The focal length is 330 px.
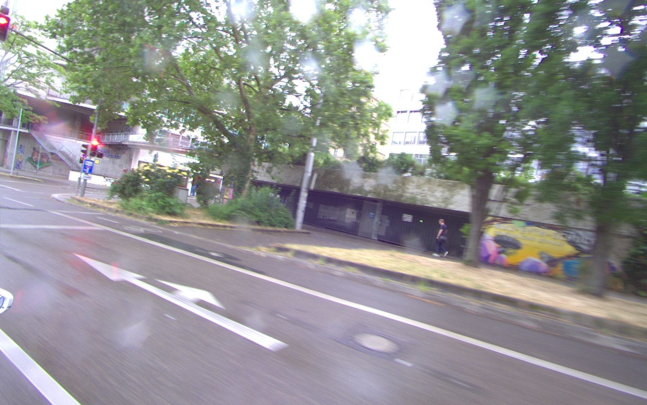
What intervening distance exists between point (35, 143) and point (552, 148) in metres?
52.6

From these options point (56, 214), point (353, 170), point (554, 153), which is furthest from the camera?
point (353, 170)

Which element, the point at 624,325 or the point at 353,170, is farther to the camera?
the point at 353,170

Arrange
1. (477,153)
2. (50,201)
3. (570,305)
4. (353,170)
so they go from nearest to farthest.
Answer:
1. (570,305)
2. (477,153)
3. (50,201)
4. (353,170)

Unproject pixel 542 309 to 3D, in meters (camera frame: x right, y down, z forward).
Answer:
(4.10, 1.78, 6.26)

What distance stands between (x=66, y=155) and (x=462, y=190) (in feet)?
147

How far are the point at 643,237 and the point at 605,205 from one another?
25.5 feet

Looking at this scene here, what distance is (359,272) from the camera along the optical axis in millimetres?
7856

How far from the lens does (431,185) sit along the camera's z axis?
18.6m

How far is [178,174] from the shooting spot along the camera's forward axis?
46.6 ft

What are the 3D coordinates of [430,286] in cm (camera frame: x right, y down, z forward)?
(230, 157, 728)

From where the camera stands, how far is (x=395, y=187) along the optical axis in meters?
19.9

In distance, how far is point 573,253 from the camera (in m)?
14.2

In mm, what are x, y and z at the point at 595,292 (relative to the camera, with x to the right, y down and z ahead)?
(6753, 1952, 8306)

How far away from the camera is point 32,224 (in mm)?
8586

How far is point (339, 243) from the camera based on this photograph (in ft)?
52.9

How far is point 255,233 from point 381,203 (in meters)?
9.92

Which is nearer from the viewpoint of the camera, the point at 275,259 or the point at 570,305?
the point at 570,305

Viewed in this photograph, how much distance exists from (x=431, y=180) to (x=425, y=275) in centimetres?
1183

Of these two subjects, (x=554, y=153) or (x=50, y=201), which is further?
(x=50, y=201)

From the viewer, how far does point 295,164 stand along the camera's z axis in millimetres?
26270

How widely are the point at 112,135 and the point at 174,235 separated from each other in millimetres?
44878

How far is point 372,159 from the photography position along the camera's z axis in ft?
71.7
